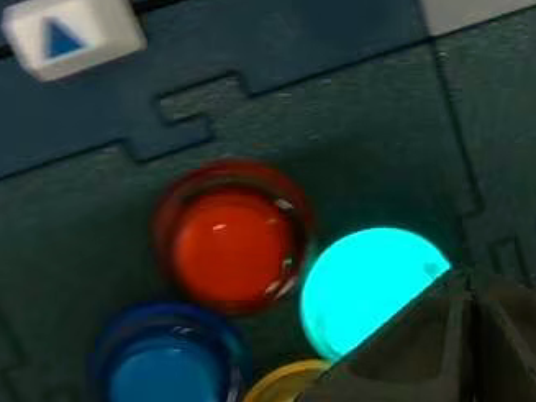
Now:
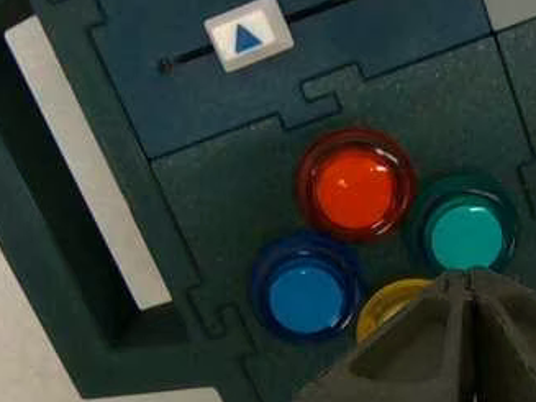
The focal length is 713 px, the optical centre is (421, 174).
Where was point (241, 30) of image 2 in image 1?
[55, 25]
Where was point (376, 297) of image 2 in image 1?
[261, 384]
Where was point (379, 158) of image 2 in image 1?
[268, 204]
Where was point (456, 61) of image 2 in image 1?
[377, 76]
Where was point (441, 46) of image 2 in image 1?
[357, 55]
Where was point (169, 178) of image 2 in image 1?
out of view
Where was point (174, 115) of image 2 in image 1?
out of view
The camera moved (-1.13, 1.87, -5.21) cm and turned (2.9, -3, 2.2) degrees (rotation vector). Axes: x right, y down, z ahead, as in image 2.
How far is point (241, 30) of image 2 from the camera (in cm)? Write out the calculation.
Same point in image 1: (55, 25)
Lens distortion: small
Corrected for the turn = (55, 25) rotated by (-2.9, 3, -2.2) degrees = (99, 78)
Disparity in x = 99 − 241 = -142 px
Pixels from centre = 99 − 421 = -322 px
Depth = (focal length × move right − pixels from centre × move ahead) / disparity = (713 × (-1.13) − (-322) × (-5.21)) / (-142) = (-805.69 − 1677.62) / (-142) = -2483.31 / (-142) = 17.5 cm
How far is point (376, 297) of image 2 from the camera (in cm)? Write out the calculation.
Same point in image 1: (261, 384)
Lens distortion: small
Corrected for the turn = (261, 384) rotated by (-2.9, 3, -2.2) degrees = (306, 427)
Disparity in y = 427 − 297 = 130 px
Pixels from centre = 427 − 174 = 253 px
Depth = (focal length × move down − pixels from centre × move ahead) / disparity = (713 × 1.87 − 253 × (-5.21)) / 130 = (1333.31 − (-1318.13)) / 130 = 2651.44 / 130 = 20.4 cm
